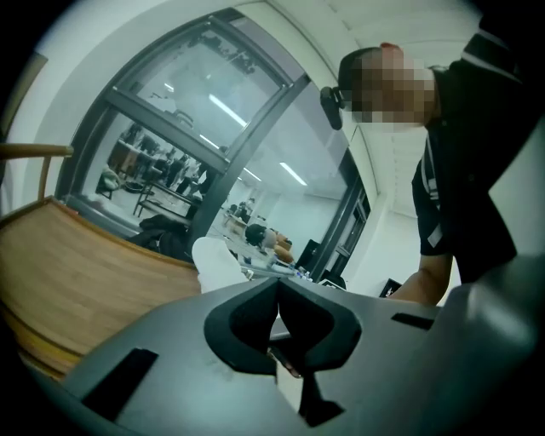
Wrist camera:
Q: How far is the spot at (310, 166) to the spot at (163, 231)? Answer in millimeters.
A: 1289
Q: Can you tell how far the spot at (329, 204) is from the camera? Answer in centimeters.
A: 168
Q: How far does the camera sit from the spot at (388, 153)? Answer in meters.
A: 1.55
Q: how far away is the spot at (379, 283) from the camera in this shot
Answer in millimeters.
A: 2288
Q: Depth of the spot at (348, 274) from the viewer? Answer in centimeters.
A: 216
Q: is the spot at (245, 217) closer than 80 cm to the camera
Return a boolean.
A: false
